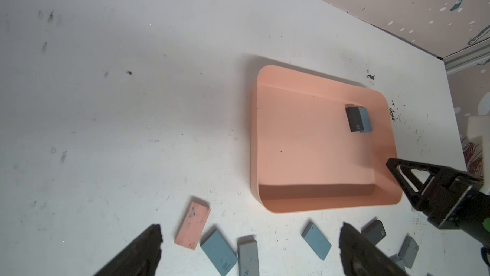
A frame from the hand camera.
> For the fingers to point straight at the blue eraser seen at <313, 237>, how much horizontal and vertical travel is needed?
95 millimetres right and 163 millimetres down
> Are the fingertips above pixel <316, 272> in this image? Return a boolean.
true
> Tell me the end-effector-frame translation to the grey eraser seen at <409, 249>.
294 millimetres right, 246 millimetres down and 141 millimetres forward
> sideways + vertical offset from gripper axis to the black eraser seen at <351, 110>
195 millimetres right and 38 millimetres down
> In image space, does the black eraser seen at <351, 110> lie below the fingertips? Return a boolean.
false
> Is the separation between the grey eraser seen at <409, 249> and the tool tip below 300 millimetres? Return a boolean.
false
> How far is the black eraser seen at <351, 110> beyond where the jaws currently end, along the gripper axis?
260 millimetres
